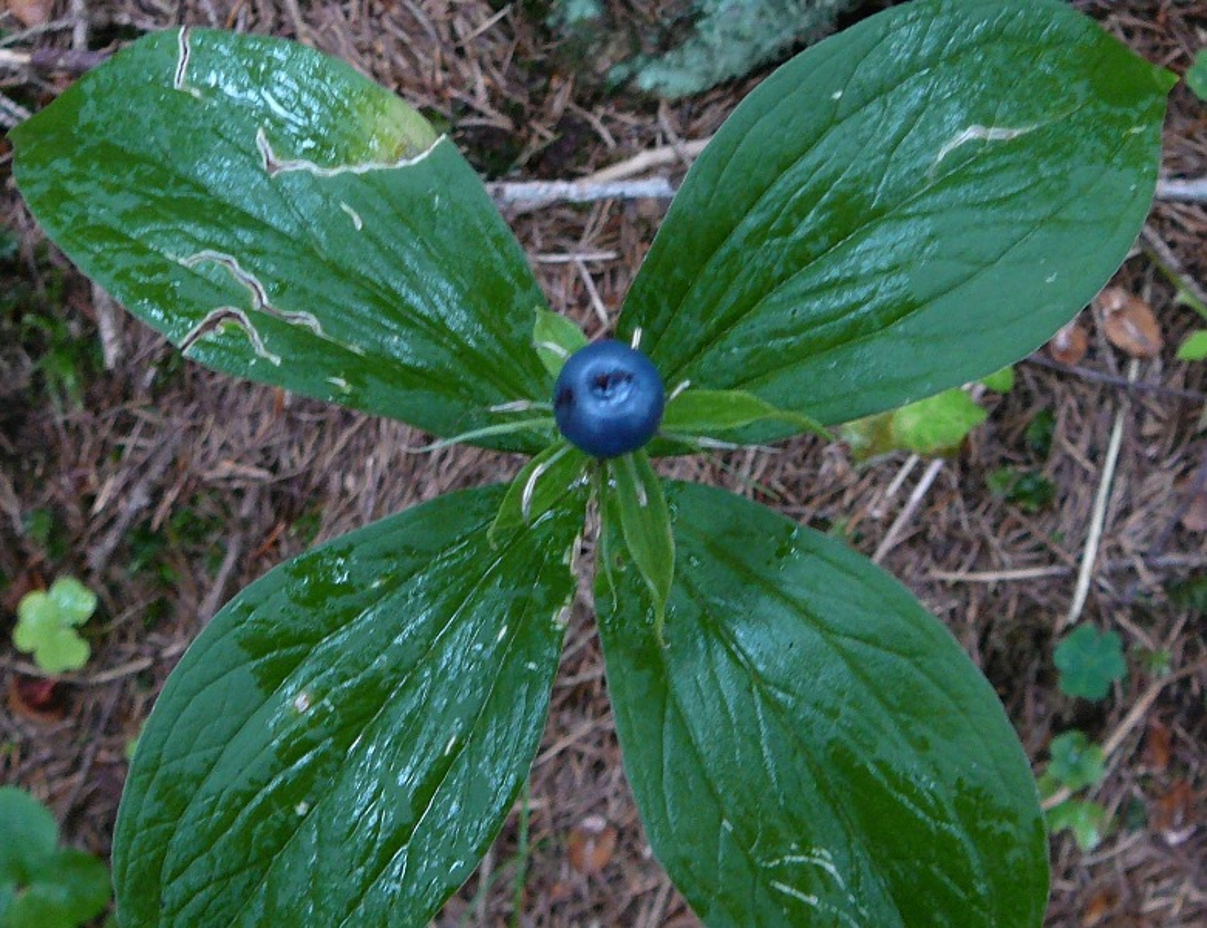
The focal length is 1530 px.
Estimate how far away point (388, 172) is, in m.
0.216
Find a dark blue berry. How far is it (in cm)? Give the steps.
Pixel: (608, 399)
Opposite edges: (606, 341), (609, 457)
Size in pixels = sqrt((609 - 606)^2 + (457 - 341)^2) = 116 px
True size ≈ 1.4 cm
Distance from the camera = focal length * true size / size in pixels = 1530 * 1.4 / 116 = 18.5 cm
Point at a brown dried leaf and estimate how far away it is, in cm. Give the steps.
Pixel: (1130, 324)
Opposite edges: (1104, 291), (1155, 356)
Size in pixels = sqrt((1155 - 1104)^2 + (356 - 291)^2) = 83 px
True size ≈ 1.5 cm
Distance from the camera = focal length * true size / size in pixels = 1530 * 1.5 / 83 = 27.7 cm
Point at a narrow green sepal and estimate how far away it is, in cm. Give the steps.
Pixel: (728, 413)
Opposite edges: (666, 410), (832, 433)
Size in pixels = sqrt((832 - 666)^2 + (433 - 410)^2) = 168 px
True size ≈ 2.1 cm
Distance from the camera = focal length * true size / size in pixels = 1530 * 2.1 / 168 = 19.1 cm
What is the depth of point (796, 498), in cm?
28.0
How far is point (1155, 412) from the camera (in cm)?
28.2
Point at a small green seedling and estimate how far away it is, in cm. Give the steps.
Pixel: (1074, 778)
Opposite edges: (1070, 732), (1082, 849)
Size in pixels = sqrt((1082 - 1070)^2 + (849 - 732)^2) = 118 px
True size ≈ 2.2 cm
Distance from the camera = focal length * true size / size in pixels = 1530 * 2.2 / 118 = 28.5 cm
